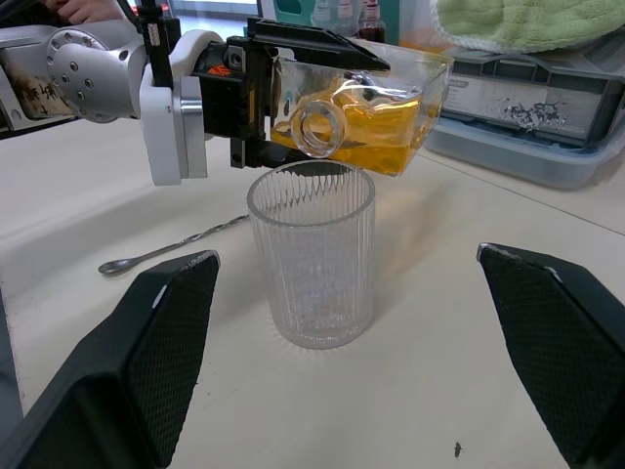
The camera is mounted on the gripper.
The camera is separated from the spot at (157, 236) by 32.9 centimetres.
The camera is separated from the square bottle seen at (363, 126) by 20.9 centimetres.
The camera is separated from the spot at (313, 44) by 20.5 centimetres.
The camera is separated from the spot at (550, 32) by 32.9 centimetres.
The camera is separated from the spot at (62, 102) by 23.6 centimetres.
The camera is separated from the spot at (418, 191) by 36.4 centimetres.
